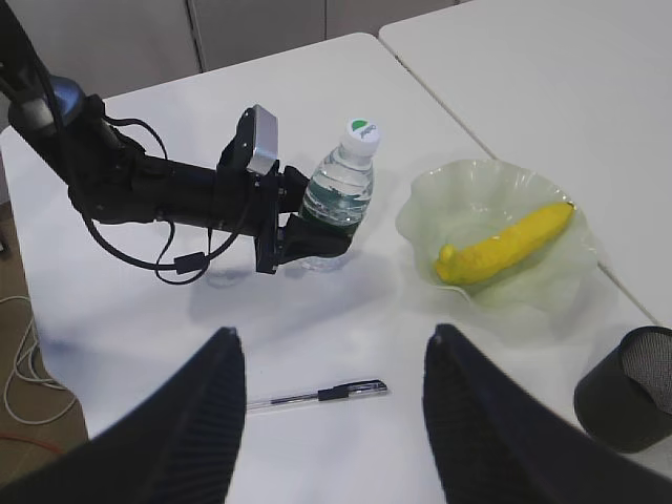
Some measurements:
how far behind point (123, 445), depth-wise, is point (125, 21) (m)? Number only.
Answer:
1.173
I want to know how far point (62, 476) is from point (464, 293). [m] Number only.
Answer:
0.502
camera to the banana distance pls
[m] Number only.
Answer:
0.591
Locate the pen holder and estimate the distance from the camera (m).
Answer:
(630, 389), 0.424 m
